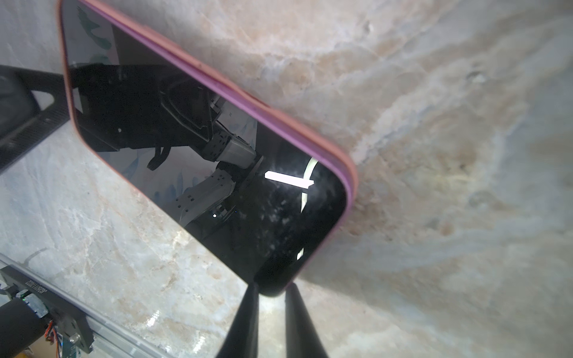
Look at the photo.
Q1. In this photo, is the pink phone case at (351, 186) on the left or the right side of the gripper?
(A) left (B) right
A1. B

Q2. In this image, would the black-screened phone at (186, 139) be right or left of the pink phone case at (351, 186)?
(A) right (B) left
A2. B

